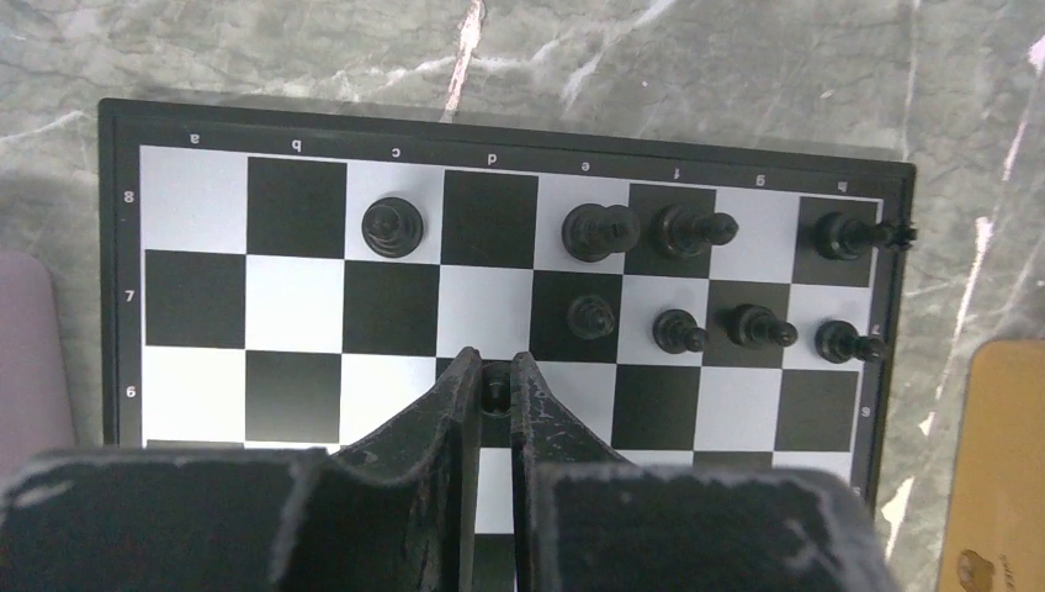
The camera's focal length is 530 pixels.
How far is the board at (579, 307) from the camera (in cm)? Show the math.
Physical size: about 27.9 cm
Opposite edges: (102, 271), (895, 331)
Size in the image = sqrt((895 - 102)^2 + (331 - 271)^2) = 795 px
Distance from the camera = focal length * physical size / size in the image = 530 * 27.9 / 795 = 18.6 cm
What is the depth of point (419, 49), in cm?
18.9
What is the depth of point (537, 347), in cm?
18.6
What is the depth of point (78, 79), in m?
0.179
